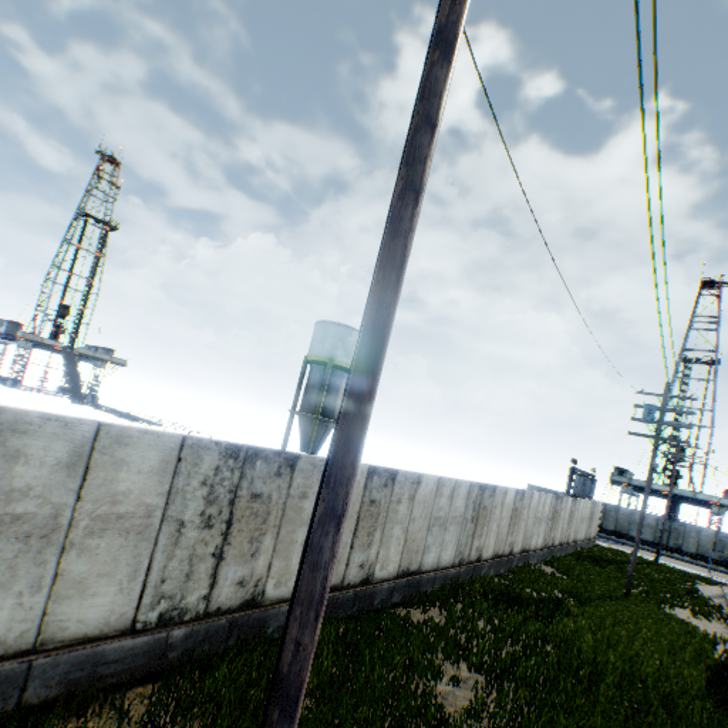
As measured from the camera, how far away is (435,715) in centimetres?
705

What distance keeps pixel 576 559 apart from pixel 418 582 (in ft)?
63.2

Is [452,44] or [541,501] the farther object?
[541,501]

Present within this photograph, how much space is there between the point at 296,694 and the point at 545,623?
13.4 m

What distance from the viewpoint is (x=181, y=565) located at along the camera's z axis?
272 inches

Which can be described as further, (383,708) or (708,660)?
(708,660)

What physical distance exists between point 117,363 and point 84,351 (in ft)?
15.1

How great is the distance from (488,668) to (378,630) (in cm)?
249

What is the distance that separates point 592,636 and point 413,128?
14.6 m

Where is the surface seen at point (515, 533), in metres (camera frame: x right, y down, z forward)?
(6.73, 7.65, 19.56)

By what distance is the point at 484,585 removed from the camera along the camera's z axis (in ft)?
52.1

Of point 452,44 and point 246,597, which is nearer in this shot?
point 452,44

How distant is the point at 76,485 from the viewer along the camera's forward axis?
18.7 feet

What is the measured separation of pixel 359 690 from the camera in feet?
24.7

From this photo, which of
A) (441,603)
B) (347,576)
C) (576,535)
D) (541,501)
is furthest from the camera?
(576,535)

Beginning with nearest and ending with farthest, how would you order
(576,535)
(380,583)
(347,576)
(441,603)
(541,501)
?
(347,576)
(380,583)
(441,603)
(541,501)
(576,535)

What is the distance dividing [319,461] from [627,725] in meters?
7.81

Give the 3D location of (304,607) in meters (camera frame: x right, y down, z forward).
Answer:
(-0.38, 1.60, 2.84)

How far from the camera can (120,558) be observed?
6177 mm

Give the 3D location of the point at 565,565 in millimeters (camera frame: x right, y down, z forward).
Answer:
(10136, 10238, 22038)

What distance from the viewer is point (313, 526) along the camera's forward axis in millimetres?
2990

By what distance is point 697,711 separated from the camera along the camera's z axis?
9313mm

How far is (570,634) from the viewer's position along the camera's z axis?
12.3 meters
